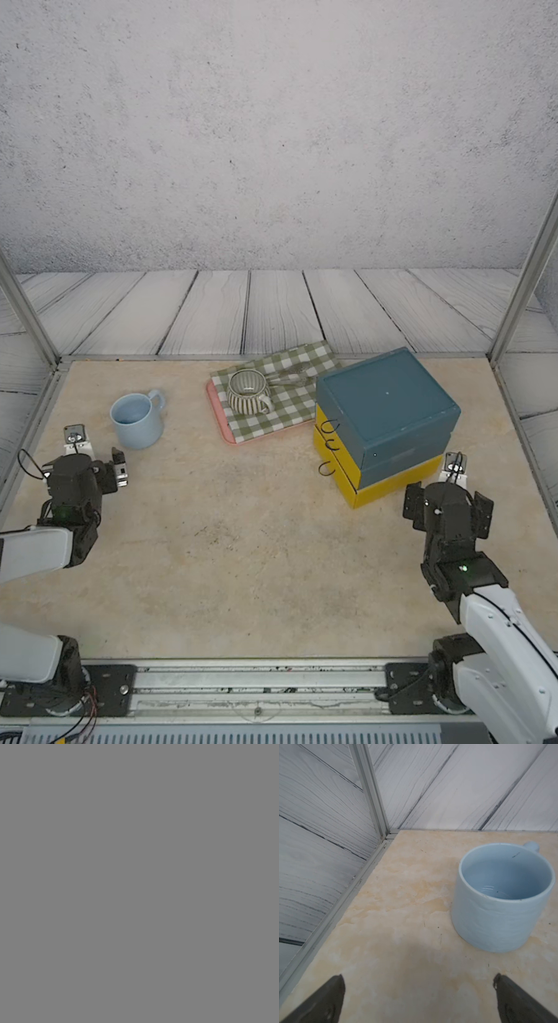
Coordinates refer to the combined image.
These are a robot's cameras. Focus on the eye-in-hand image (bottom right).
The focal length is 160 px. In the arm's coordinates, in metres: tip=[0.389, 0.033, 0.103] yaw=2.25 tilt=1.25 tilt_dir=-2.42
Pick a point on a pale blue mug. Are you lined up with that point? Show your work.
Pale blue mug: at (500, 901)
Going straight down, the gripper lands at: (424, 1010)
Error right in the image ≈ 0.077 m
Error up in the image ≈ 0.060 m
Image right, in the arm's axes = (cos(yaw), sin(yaw)) = (cos(2.25), sin(2.25)) = (-0.628, 0.778)
Image up, in the arm's axes = (-sin(yaw), cos(yaw)) = (-0.778, -0.628)
Move = error right * image right + error up * image up = 0.077 * (-0.628, 0.778) + 0.060 * (-0.778, -0.628) = (-0.095, 0.022) m
Goal = tip + move = (0.389, 0.033) + (-0.095, 0.022) = (0.294, 0.055) m
Length of the move = sqrt((-0.095)^2 + 0.022^2) = 0.098 m
Lined up (within 0.02 m)? 0.098 >= 0.02, so no
